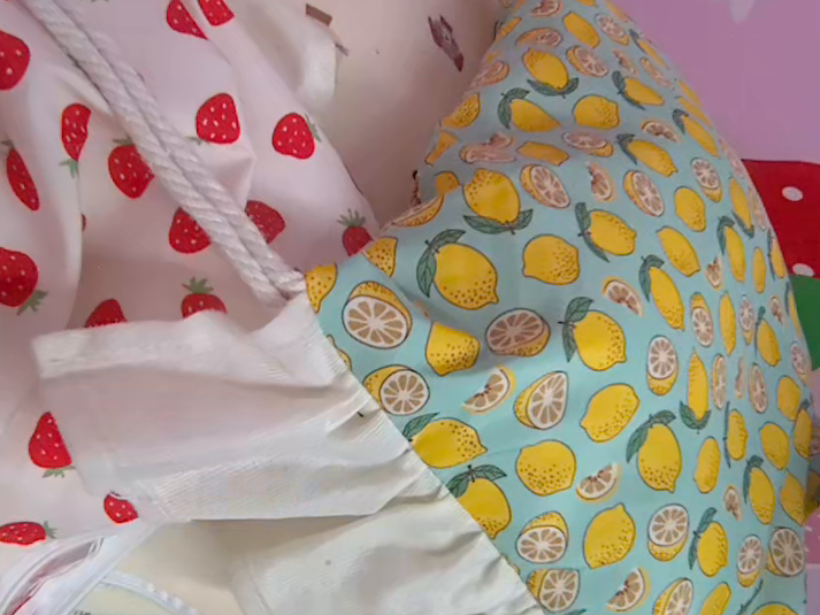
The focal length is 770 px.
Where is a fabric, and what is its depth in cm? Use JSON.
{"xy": [562, 324], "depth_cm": 24.7}
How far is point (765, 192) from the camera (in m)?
0.623
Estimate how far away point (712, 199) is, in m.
0.323
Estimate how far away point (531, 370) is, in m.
0.239
